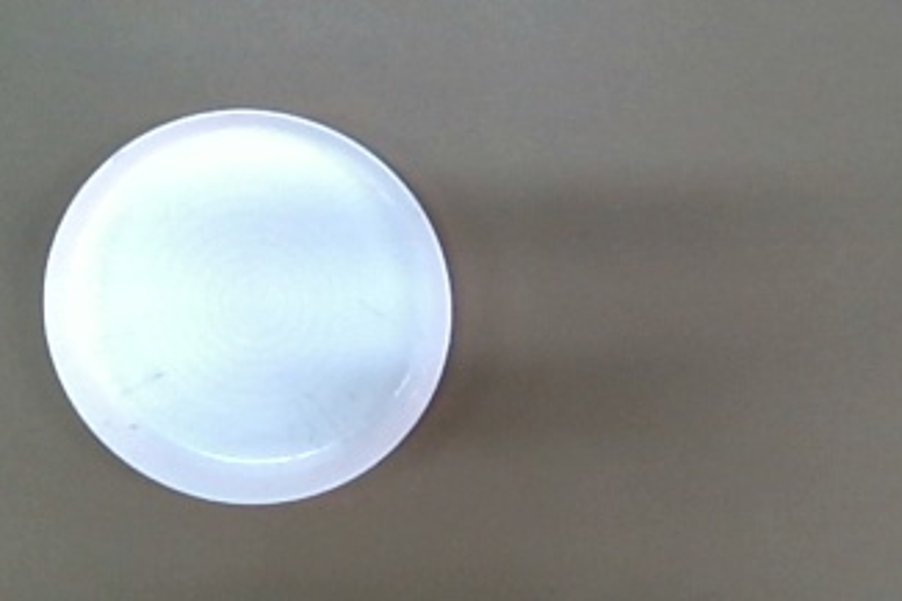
Hey, how wide's the white plate? about 0.184 metres
